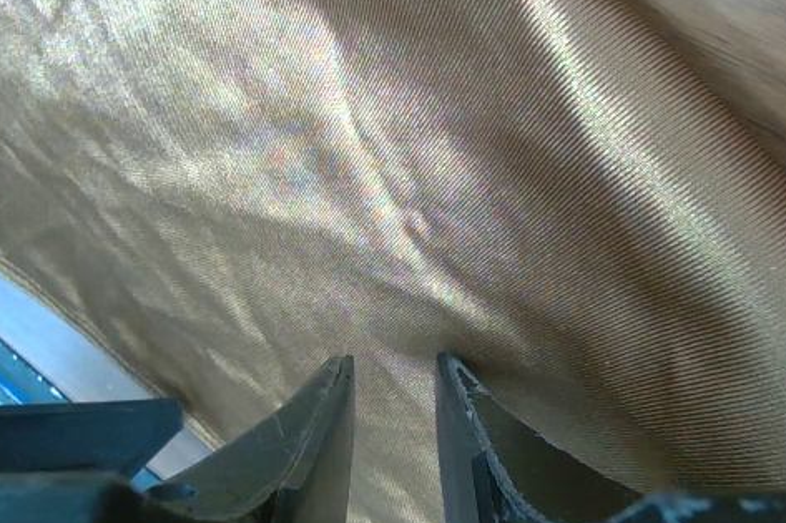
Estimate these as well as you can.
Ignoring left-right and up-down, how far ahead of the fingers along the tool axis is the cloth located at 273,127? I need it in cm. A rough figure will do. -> Around 3 cm to go.
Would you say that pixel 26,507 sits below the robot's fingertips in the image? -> Yes.
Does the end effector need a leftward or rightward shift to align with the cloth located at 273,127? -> Looks like left.
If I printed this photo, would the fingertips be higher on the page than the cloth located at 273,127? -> No.
